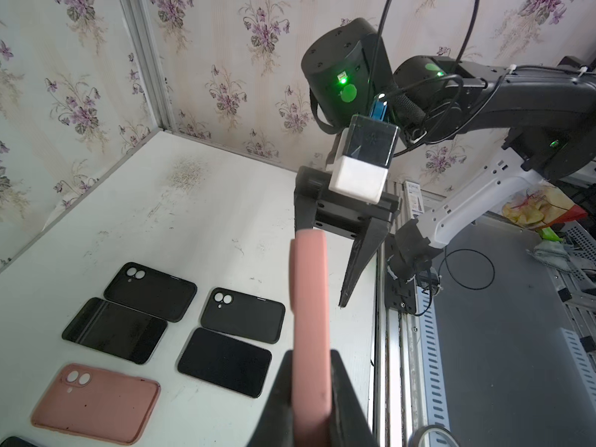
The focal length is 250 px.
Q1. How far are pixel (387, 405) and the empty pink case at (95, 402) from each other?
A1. 0.469 m

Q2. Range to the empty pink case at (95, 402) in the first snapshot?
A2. 0.399 m

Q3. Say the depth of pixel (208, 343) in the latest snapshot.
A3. 0.458 m

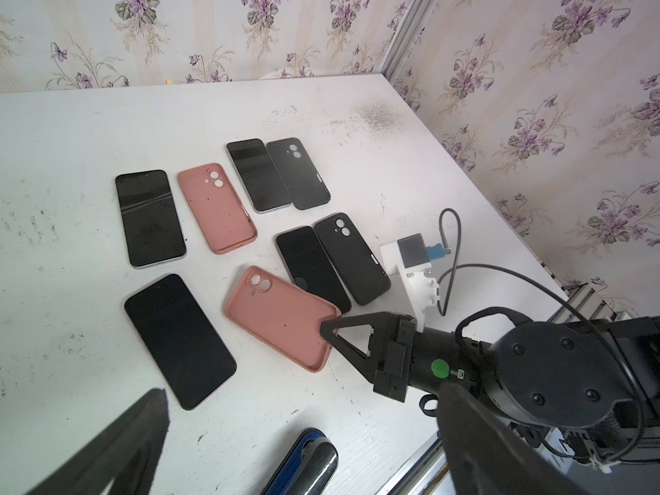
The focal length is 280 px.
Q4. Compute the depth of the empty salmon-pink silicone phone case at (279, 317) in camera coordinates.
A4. 0.371 m

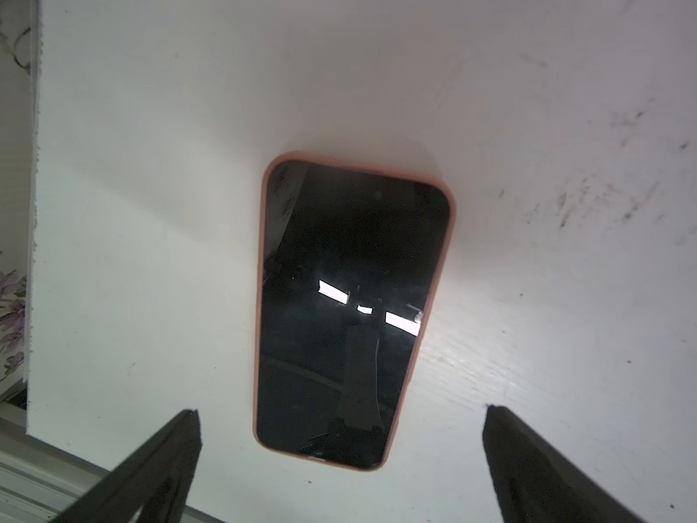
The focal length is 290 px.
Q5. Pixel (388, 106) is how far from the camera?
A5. 0.106 m

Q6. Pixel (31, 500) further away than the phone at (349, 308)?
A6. Yes

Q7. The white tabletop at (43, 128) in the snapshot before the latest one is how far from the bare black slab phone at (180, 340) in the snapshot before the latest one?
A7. 0.380 m

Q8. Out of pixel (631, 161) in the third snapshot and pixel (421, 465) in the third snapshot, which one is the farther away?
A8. Pixel (421, 465) in the third snapshot

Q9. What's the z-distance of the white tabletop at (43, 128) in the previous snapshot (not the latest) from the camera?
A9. 0.383 m

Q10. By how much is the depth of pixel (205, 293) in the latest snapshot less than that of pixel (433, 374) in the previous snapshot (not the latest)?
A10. 0.119 m

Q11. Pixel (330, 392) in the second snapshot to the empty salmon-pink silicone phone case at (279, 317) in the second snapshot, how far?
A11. 0.113 m

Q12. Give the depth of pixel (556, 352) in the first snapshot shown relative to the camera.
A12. 0.541 m

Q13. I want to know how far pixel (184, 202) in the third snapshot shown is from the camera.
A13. 0.127 m

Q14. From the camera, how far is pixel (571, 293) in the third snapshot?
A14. 0.124 m

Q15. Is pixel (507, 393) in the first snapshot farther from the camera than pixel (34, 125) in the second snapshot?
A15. Yes

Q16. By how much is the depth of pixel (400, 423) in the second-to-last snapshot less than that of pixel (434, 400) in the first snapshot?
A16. 0.069 m

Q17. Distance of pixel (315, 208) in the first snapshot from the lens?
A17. 0.226 m

